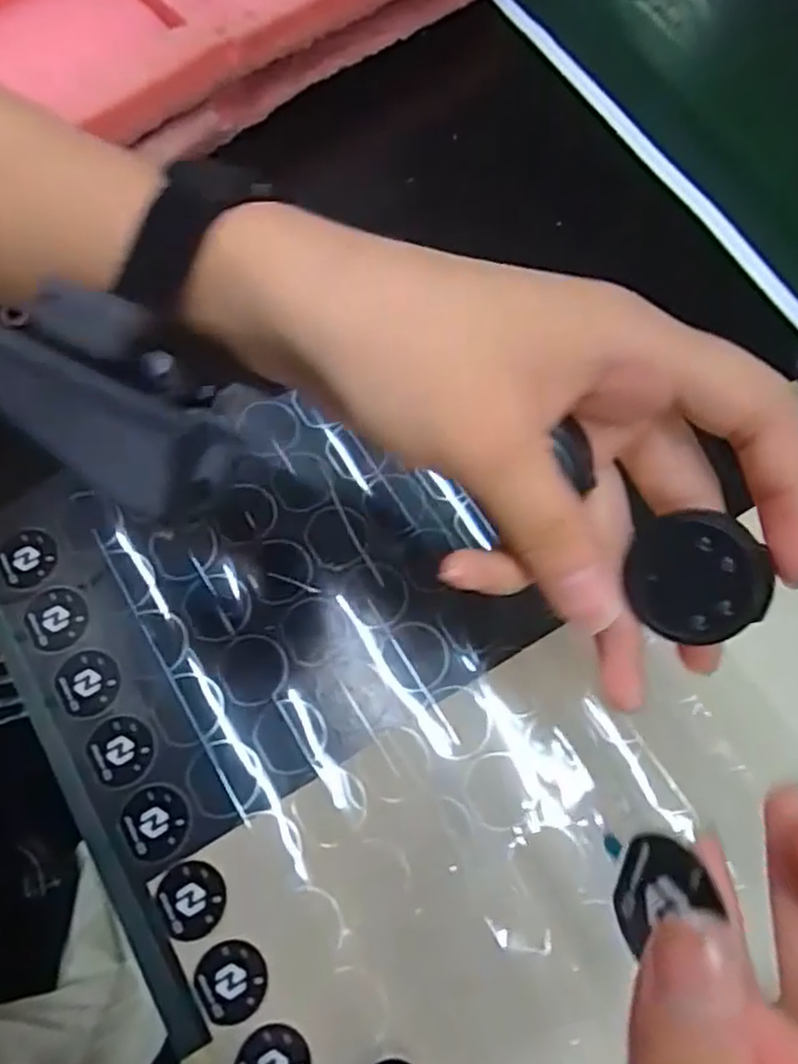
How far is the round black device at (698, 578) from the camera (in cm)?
16.2
